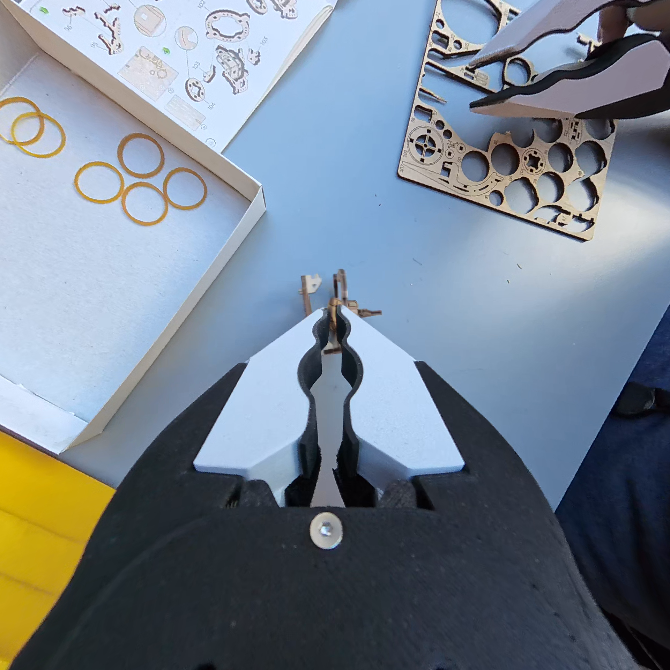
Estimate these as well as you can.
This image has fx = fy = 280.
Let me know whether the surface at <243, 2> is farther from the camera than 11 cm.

Yes

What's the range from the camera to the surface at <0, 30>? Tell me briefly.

Around 16.0 cm.

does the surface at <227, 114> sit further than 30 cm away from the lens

No

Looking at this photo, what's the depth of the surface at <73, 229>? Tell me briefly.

18.0 cm, roughly.

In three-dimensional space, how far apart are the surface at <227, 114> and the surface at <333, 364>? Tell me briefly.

Roughly 19.0 cm in a straight line.

